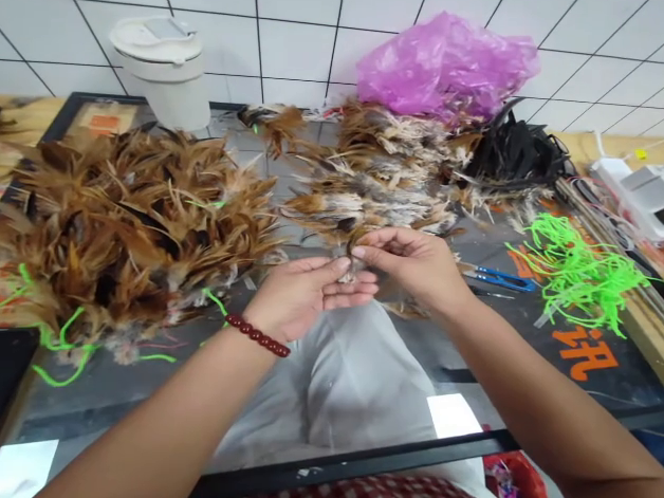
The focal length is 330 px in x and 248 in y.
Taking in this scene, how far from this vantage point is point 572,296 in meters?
0.398

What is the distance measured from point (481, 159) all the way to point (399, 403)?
0.445 m

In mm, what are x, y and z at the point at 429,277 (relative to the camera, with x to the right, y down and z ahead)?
(87, 32, 298)

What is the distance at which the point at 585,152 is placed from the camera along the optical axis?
23.72 inches

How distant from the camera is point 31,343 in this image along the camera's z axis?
314 mm

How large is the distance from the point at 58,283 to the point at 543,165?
62.8cm

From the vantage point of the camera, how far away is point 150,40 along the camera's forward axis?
1.065 feet

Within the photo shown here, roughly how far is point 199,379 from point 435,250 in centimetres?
22.9

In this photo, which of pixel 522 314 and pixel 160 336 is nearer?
pixel 160 336

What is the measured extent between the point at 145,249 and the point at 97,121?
12.20 inches

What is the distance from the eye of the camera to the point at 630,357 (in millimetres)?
383

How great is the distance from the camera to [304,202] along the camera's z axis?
406mm

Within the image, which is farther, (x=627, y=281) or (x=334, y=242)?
(x=627, y=281)

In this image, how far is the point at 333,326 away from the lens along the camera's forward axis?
499 millimetres

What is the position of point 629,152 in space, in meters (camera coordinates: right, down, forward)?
(0.609, -0.259, 0.624)

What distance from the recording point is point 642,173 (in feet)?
1.653

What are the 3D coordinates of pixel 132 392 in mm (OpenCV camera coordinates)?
(-164, 155, 310)

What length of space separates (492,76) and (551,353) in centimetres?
47.8

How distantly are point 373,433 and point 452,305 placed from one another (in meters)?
0.262

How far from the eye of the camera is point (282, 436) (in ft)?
1.567

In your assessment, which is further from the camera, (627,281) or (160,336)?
(627,281)
